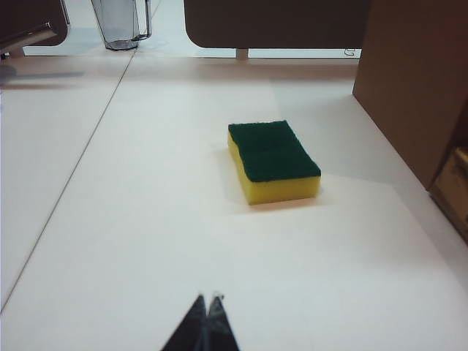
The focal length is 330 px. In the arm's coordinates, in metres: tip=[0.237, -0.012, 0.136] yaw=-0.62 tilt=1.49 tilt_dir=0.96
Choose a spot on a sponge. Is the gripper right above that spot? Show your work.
Sponge: at (273, 160)
Going straight down, the gripper lands: below the picture
Error right in the picture ≈ 0.038 m
Error up in the picture ≈ 0.217 m
Picture right, in the arm's axes = (cos(yaw), sin(yaw)) = (cos(-0.62), sin(-0.62)) = (0.814, -0.581)
Picture up, in the arm's axes = (-sin(yaw), cos(yaw)) = (0.581, 0.814)
Move = error right × picture right + error up × picture up = 0.038 × (0.814, -0.581) + 0.217 × (0.581, 0.814) = (0.157, 0.155) m
Target = tip + move = (0.237, -0.012) + (0.157, 0.155) = (0.394, 0.143) m
Length of the move = √(0.157² + 0.155²) = 0.221 m
Lined up (within 0.02 m)? 0.221 ≥ 0.02, so no
